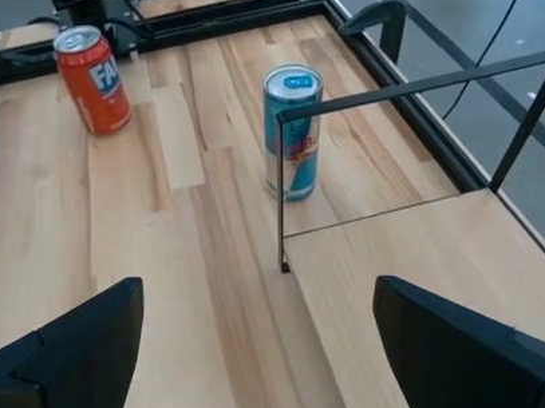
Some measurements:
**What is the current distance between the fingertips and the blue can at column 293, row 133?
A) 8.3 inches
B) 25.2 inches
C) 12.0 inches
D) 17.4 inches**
C

